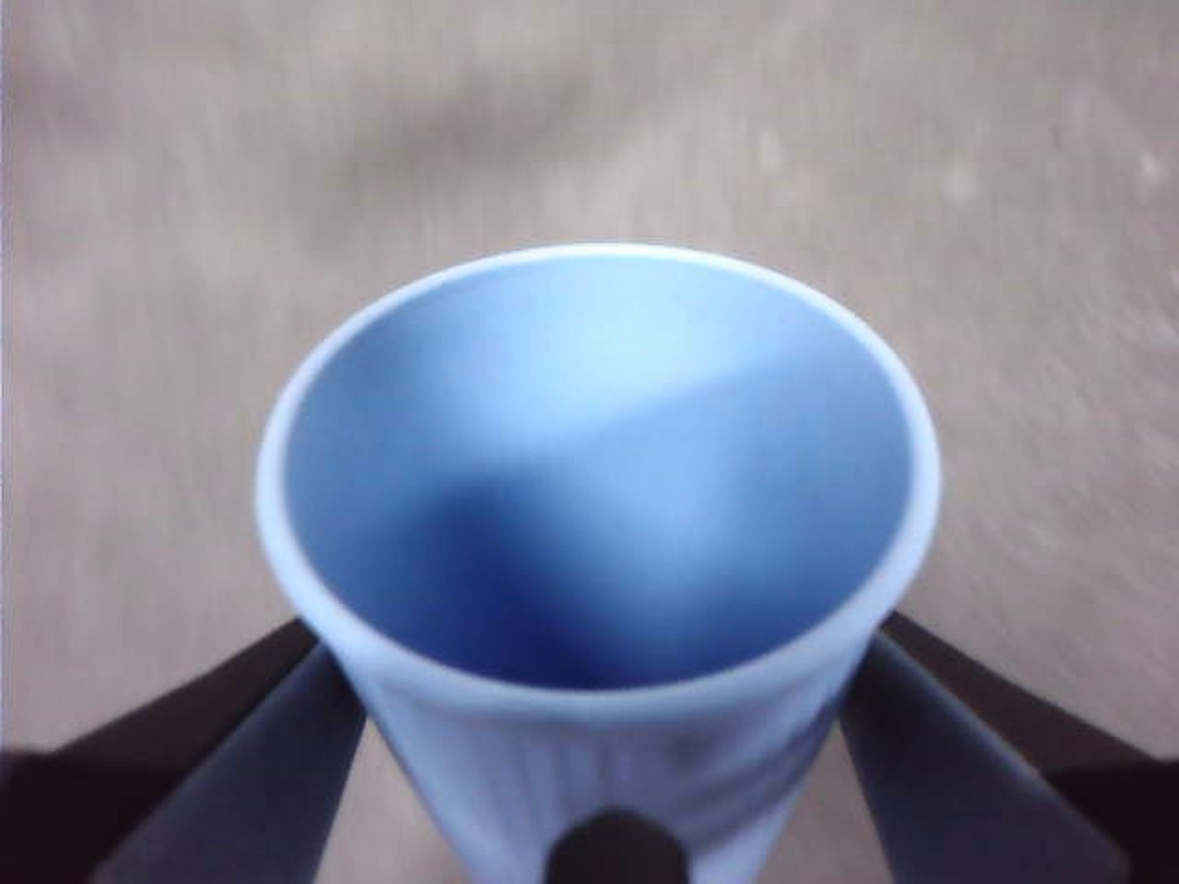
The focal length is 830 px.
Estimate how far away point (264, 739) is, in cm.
9.1
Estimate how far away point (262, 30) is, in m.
0.334
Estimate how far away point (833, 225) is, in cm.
30.5
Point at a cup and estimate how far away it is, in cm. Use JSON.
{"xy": [599, 498], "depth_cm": 13.8}
